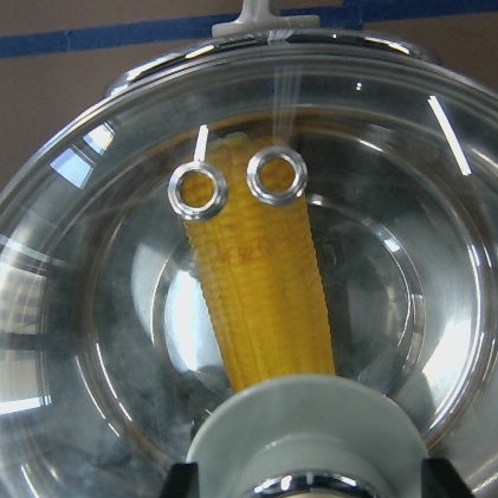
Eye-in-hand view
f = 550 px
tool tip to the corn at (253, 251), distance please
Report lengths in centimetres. Estimated at 9cm.
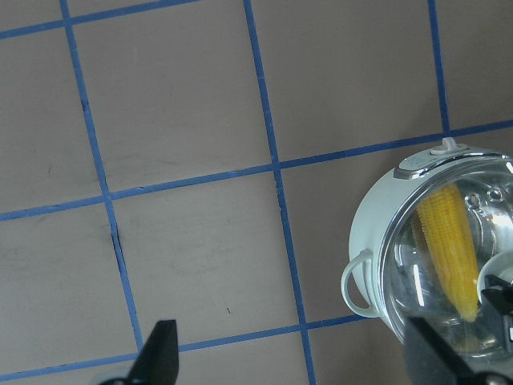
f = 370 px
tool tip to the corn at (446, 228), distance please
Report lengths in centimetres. Estimated at 34cm.
